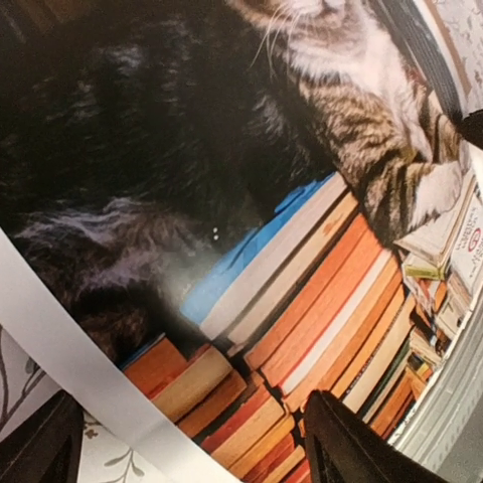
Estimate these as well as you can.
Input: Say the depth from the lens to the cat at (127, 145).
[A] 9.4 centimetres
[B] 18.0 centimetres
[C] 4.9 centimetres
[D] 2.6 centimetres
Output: A
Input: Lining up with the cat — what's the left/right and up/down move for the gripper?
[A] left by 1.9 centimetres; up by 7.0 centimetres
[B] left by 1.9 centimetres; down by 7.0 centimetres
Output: A
